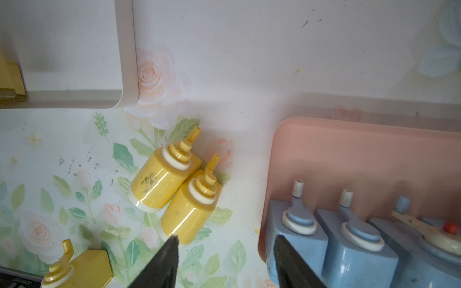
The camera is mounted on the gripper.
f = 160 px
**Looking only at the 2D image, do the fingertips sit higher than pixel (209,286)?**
yes

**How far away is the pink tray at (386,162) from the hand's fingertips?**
24.2 centimeters

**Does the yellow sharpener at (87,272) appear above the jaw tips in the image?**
no

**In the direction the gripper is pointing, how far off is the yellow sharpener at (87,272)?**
8.9 centimeters

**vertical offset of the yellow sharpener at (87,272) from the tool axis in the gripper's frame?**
down by 19.9 centimeters

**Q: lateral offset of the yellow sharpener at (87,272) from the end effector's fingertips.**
left by 23.1 centimeters

